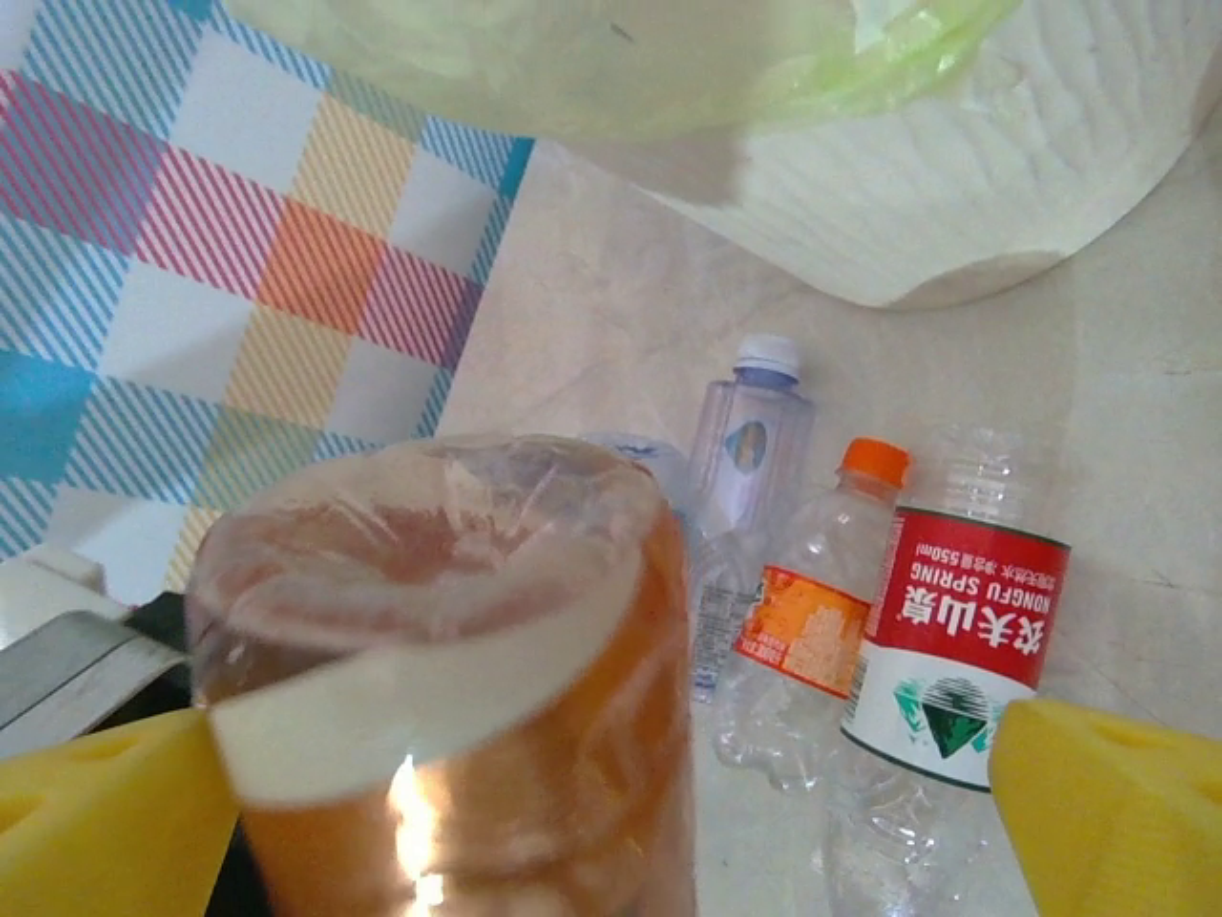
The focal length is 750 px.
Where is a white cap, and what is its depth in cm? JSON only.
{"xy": [760, 352], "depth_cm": 37.5}
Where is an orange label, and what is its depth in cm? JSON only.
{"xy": [804, 629], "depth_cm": 31.2}
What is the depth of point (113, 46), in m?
0.503
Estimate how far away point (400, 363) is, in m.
0.691
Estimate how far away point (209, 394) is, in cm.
59.4
